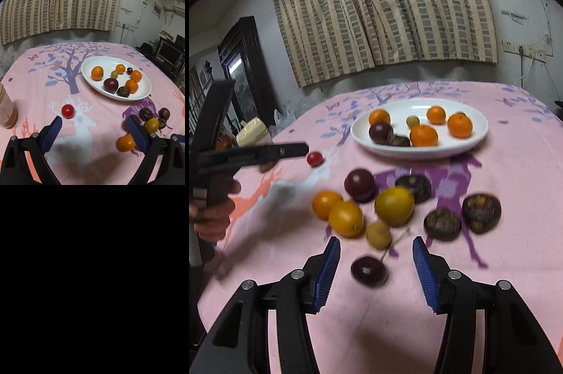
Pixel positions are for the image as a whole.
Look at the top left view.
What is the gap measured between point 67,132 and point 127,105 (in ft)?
0.547

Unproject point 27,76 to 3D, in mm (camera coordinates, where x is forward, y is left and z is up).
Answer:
(264, 249, 63)

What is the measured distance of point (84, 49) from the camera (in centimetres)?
48.0

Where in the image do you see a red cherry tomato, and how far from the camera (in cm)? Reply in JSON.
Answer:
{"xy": [67, 111], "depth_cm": 17.7}

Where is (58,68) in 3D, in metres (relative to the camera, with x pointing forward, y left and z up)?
(0.314, 0.133, 0.092)

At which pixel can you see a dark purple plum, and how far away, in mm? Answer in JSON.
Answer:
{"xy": [111, 85], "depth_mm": 223}

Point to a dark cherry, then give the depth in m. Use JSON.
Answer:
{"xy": [129, 71], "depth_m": 0.334}

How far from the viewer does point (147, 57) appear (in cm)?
106.4

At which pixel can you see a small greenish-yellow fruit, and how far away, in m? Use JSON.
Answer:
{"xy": [114, 74], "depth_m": 0.297}

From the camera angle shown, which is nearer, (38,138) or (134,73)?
(38,138)

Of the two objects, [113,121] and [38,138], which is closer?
[38,138]

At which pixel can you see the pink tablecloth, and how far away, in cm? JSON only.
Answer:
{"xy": [38, 91], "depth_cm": 22.4}

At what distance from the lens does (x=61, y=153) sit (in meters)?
0.128

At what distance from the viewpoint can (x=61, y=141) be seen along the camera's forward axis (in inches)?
5.75

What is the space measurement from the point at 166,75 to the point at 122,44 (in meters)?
0.702

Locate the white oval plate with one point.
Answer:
(145,94)

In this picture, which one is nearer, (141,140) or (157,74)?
(141,140)

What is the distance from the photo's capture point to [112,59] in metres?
0.376

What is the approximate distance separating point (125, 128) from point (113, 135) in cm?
3.1

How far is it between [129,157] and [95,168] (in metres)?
0.072

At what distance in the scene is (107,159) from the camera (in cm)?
13.0

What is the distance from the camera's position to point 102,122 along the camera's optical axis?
189 millimetres

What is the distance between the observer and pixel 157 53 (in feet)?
3.850
